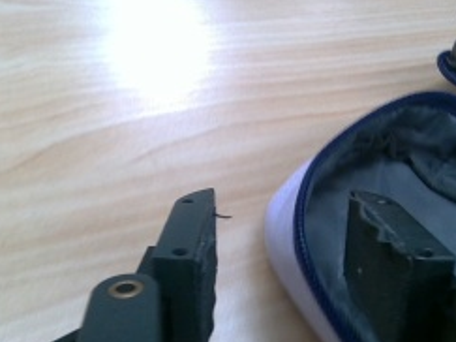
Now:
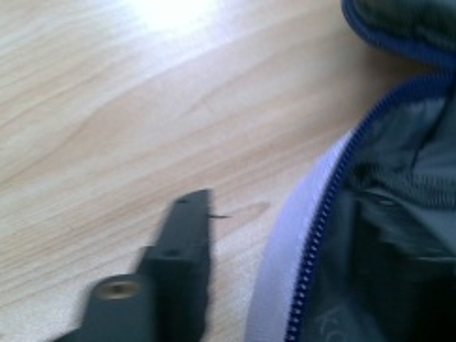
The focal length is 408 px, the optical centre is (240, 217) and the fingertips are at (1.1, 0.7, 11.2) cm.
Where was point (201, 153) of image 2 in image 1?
[138, 196]
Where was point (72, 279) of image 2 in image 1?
out of view
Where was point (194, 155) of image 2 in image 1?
[131, 197]
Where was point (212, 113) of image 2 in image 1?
[155, 165]
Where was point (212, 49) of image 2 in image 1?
[168, 113]
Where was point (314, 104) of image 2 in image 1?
[244, 173]
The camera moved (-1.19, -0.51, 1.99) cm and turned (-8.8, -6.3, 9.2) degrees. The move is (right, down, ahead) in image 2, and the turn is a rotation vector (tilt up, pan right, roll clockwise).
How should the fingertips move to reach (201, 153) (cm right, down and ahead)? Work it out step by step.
In image 1: (138, 196)
Lens distortion: small
With the camera's turn undone = (138, 196) rotated by (8.8, 6.3, -9.2) degrees = (176, 147)
Shift in x = 176 - 201 = -25 px
Pixels from centre = 176 - 240 = -64 px
Depth = (focal length · move right - pixels from centre · move ahead) / shift = (408 · (-1.19) - (-64) · 1.99) / (-25) = (-485.52 - (-127.36)) / (-25) = -358.16 / (-25) = 14.3 cm
Right of the camera = (x - centre x) · depth / focal length = (201 - 240) · 14.3 / 408 = -1.4 cm
Down from the camera = (y - centre y) · depth / focal length = (153 - 217) · 14.3 / 408 = -2.2 cm
Offset = (right, down, depth) - fingertips = (-1.4, -2.2, 14.3) - (1.1, 0.7, 11.2) = (-2.5, -2.9, 3.1) cm
Would the fingertips close on that exact spot? no
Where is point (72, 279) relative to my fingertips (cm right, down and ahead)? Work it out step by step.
In image 1: out of view, so can't triangulate
Depth by eye ≈ 12.8 cm
Right of the camera = (x - centre x) · depth / focal length = (72 - 240) · 12.8 / 408 = -5.3 cm
Down from the camera = (y - centre y) · depth / focal length = (279 - 217) · 12.8 / 408 = 1.9 cm
Offset = (right, down, depth) - fingertips = (-5.3, 1.9, 12.8) - (1.1, 0.7, 11.2) = (-6.4, 1.2, 1.6) cm
Would the fingertips close on that exact spot? no
